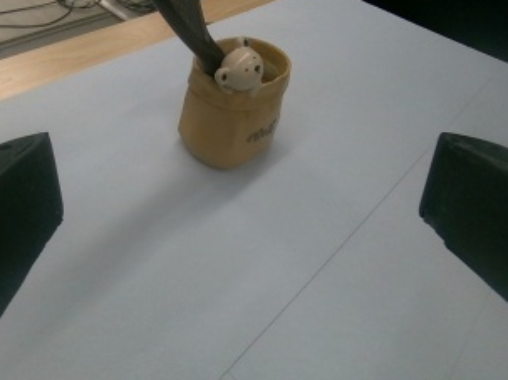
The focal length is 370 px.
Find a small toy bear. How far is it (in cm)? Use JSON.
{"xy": [238, 74], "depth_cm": 22.8}
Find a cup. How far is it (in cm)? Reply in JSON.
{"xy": [228, 121], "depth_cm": 26.3}
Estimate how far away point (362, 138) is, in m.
0.35
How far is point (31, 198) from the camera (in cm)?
7.4
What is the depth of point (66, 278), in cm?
22.5
